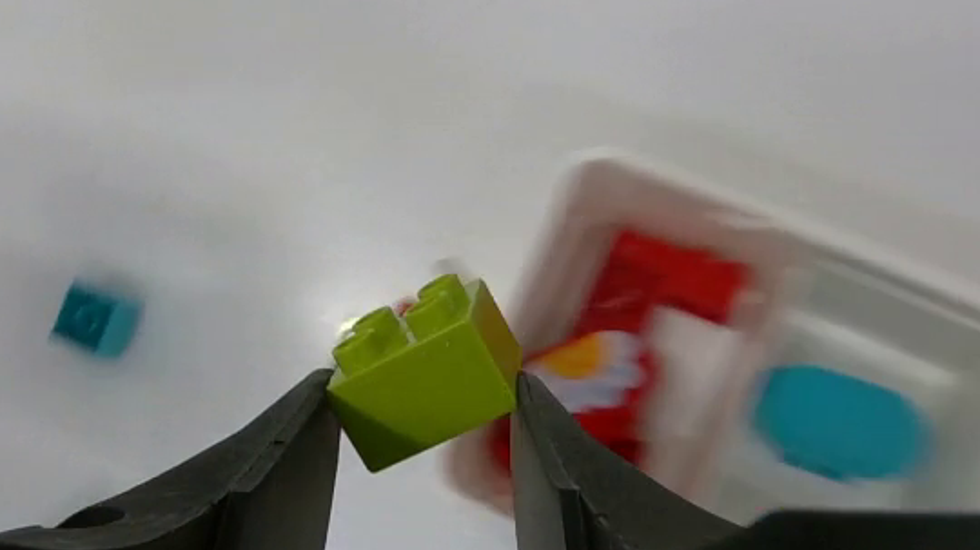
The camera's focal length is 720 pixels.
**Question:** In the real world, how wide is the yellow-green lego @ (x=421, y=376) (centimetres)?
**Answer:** 3.6 centimetres.

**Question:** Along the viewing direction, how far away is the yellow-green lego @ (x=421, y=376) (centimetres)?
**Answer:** 12.9 centimetres.

